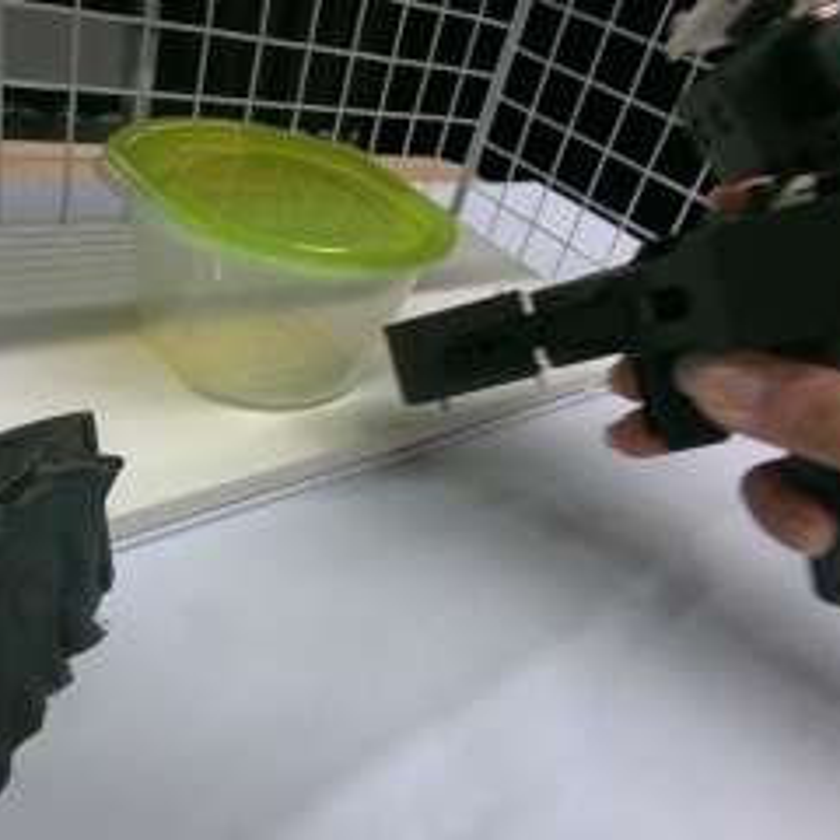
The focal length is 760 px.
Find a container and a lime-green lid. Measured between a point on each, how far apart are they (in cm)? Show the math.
Container: pixel (257, 341), depth ≈ 22.4 cm
Lime-green lid: pixel (274, 194), depth ≈ 25.8 cm
Offset across the image ≈ 5.4 cm
Depth offset = 25.8 - 22.4 = 3.4 cm
Distance = √(offset across the image² + depth offset²) = √(5.4² + 3.4²) = 6.4 cm
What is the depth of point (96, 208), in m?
0.326
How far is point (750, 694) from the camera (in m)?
0.228
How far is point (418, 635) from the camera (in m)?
0.208
